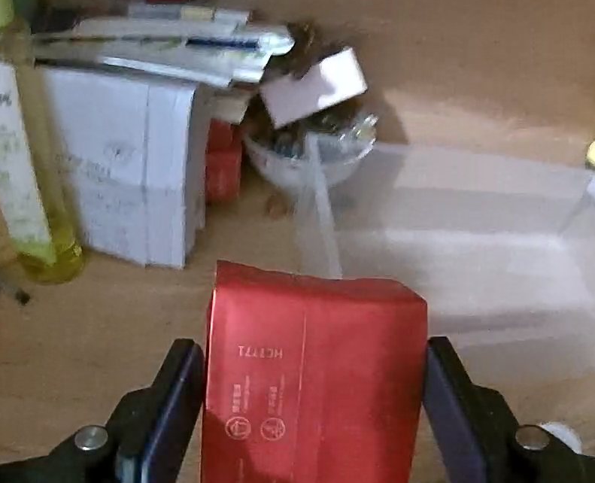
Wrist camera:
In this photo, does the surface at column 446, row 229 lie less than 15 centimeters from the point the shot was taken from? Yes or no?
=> No.
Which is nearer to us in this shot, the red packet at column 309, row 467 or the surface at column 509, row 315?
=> The red packet at column 309, row 467, I think.
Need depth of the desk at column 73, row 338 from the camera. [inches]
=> The desk at column 73, row 338 sits about 9.8 inches away.
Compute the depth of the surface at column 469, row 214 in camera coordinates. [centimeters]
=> Maybe 36.2 centimeters.
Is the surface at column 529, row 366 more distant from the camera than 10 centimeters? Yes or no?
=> Yes.
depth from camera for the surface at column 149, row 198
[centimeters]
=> The surface at column 149, row 198 sits about 25.5 centimeters away.
